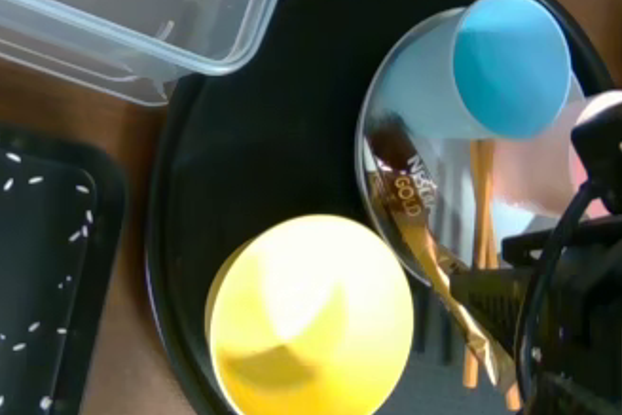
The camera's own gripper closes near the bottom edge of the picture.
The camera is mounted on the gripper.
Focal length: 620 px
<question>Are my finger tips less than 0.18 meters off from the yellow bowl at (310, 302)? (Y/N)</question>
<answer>N</answer>
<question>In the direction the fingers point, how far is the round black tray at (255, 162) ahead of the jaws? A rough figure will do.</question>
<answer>~26 centimeters</answer>
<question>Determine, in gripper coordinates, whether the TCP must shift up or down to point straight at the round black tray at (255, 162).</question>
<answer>down</answer>
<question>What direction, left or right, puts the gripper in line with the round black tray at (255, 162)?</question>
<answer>right</answer>
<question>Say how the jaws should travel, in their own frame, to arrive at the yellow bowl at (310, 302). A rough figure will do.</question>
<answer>right by 5 centimeters, then down by 15 centimeters, then forward by 23 centimeters</answer>
